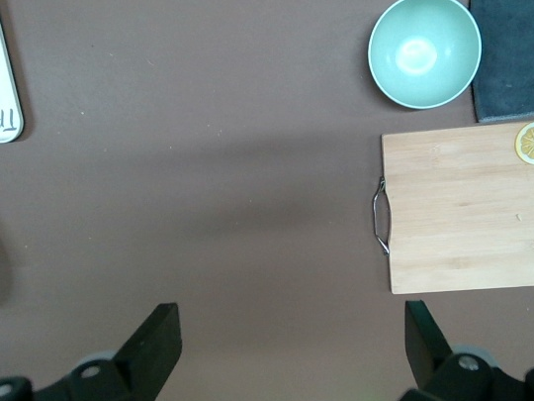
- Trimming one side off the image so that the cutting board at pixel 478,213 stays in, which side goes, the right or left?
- Left
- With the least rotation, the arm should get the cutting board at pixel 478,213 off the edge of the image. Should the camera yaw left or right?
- Left
